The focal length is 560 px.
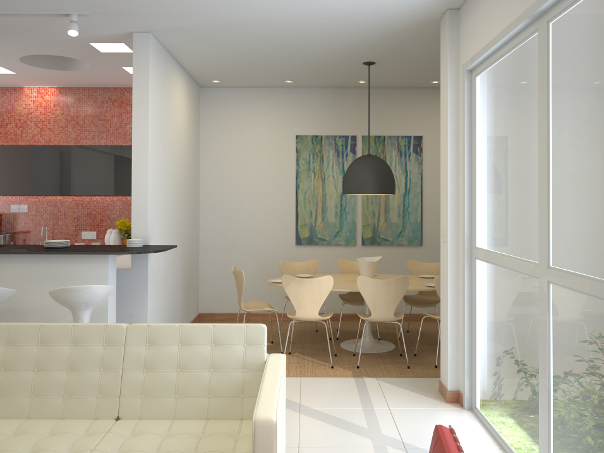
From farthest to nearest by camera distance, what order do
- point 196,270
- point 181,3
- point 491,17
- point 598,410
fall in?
point 196,270
point 181,3
point 491,17
point 598,410

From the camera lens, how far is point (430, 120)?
7591mm

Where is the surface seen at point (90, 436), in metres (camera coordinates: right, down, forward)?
(-1.06, 1.05, 2.87)

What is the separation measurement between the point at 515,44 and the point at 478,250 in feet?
5.04

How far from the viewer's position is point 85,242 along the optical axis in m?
7.70

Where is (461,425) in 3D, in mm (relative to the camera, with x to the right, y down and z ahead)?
(1155, 1437, 4130)

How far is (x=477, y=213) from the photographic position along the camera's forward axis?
4266 millimetres

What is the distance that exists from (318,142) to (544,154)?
4770 millimetres

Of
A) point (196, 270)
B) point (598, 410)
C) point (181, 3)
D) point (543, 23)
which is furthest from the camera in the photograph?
point (196, 270)

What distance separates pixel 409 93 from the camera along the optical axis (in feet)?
24.9

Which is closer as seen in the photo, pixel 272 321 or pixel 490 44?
pixel 490 44

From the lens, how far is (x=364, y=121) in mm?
7599

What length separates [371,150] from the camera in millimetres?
7594

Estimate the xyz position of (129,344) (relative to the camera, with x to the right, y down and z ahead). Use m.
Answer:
(-0.95, 0.65, 3.15)

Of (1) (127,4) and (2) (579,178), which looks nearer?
(2) (579,178)

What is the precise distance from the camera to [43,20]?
15.8 feet

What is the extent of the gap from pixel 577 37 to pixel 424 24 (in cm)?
239

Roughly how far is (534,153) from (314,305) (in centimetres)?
292

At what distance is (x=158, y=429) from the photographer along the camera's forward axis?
2939 millimetres

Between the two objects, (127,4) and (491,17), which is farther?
(127,4)

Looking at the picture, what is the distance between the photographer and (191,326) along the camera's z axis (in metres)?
3.17

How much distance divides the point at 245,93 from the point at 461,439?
17.3 feet

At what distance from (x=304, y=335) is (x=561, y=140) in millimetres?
4614
